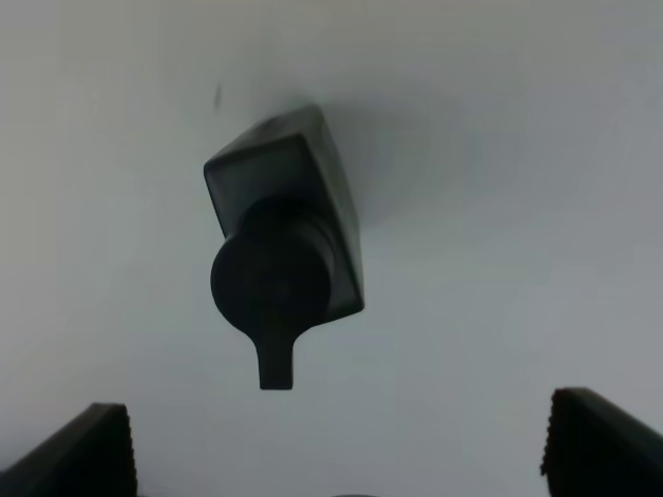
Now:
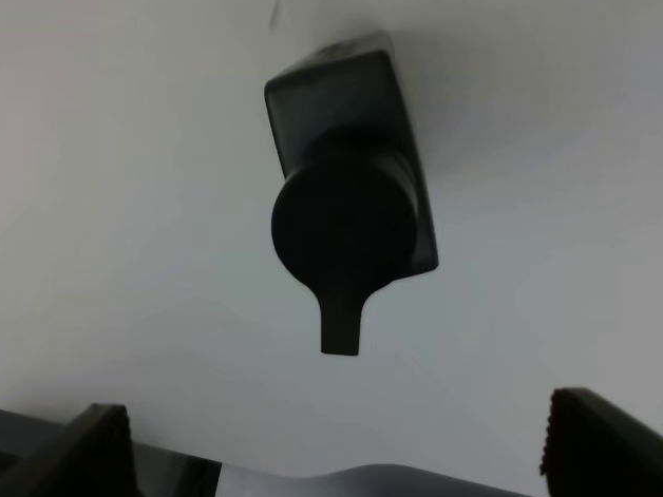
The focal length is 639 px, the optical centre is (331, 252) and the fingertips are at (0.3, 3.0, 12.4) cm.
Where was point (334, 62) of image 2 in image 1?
[260, 144]
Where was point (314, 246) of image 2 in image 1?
[247, 300]
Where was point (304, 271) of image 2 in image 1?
[241, 322]
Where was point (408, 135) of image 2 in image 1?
[328, 201]
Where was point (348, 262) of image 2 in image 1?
[276, 312]
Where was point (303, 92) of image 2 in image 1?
[236, 170]
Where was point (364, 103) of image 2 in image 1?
[288, 177]
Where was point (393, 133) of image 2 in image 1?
[314, 200]
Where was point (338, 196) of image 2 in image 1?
[263, 259]
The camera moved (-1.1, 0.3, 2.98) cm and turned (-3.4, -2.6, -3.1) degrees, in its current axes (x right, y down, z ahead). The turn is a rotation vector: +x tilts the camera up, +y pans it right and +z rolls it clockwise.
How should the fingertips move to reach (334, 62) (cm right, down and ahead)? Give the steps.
Same point in image 1: (260, 144)
Lens distortion: small
Without the rotation = (260, 144) rotated by (3.4, 2.6, 3.1) degrees = (296, 102)
Disparity in y = 102 - 62 = 40 px
Pixels from centre = 102 - 252 = -150 px
Depth = (focal length · move down - pixels from centre · move ahead) / disparity = (639 · 0.3 - (-150) · 2.98) / 40 = (191.7 - (-447)) / 40 = 638.7 / 40 = 16.0 cm
Right of the camera = (x - centre x) · depth / focal length = (334 - 331) · 16.0 / 639 = 0.1 cm
Down from the camera = (y - centre y) · depth / focal length = (62 - 252) · 16.0 / 639 = -4.8 cm
From the fingertips = (right, down, depth) - fingertips = (0.1, -4.8, 16.0) - (0.3, 3.0, 12.4) = (-0.2, -7.8, 3.6) cm
Would the fingertips close on that exact spot? no
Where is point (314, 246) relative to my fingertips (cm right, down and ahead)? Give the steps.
Same point in image 1: (247, 300)
Lens distortion: small
Without the rotation = (247, 300) rotated by (3.4, 2.6, 3.1) degrees = (275, 258)
Disparity in x = 275 - 314 = -39 px
Pixels from centre = 275 - 331 = -56 px
Depth = (focal length · move right - pixels from centre · move ahead) / disparity = (639 · (-1.1) - (-56) · 2.98) / (-39) = (-702.9 - (-166.88)) / (-39) = -536.02 / (-39) = 13.7 cm
Right of the camera = (x - centre x) · depth / focal length = (314 - 331) · 13.7 / 639 = -0.4 cm
Down from the camera = (y - centre y) · depth / focal length = (246 - 252) · 13.7 / 639 = -0.1 cm
From the fingertips = (right, down, depth) - fingertips = (-0.4, -0.1, 13.7) - (0.3, 3.0, 12.4) = (-0.7, -3.1, 1.3) cm
Would the fingertips close on that exact spot? no
